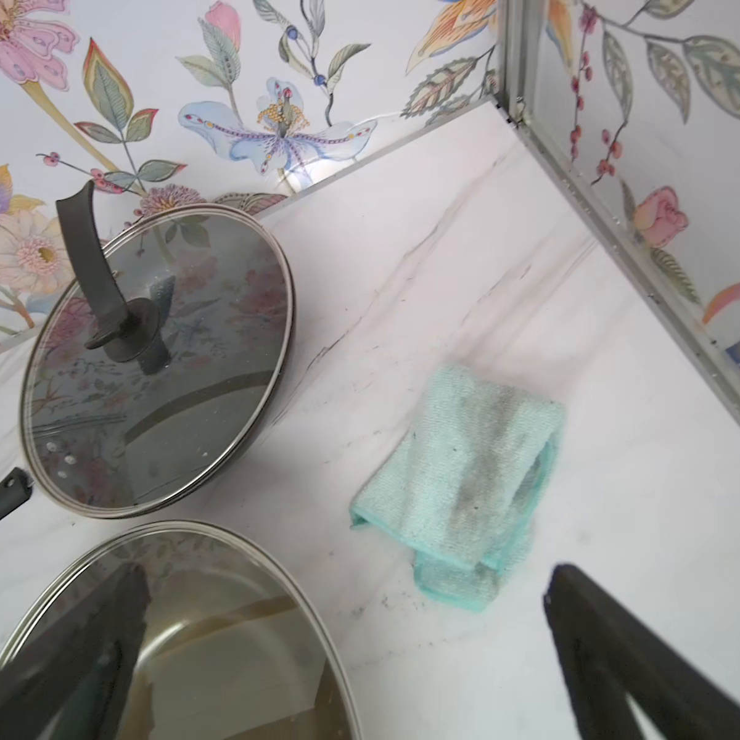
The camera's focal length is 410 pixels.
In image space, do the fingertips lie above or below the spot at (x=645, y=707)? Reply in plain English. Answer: The fingertips appear above the spot at (x=645, y=707) in the shot.
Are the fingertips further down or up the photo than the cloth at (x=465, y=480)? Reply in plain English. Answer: In the photo, the fingertips appear further down.
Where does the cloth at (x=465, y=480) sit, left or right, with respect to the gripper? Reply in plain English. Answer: In this image, the cloth at (x=465, y=480) sits on the gripper's right.
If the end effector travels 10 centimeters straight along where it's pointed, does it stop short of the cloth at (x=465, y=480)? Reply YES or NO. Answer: YES.
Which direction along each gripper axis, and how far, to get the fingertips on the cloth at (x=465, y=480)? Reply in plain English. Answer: In gripper coordinates, the offset from the fingertips to the cloth at (x=465, y=480) is 9.0 centimeters right, 13.3 centimeters down and 18.2 centimeters forward.
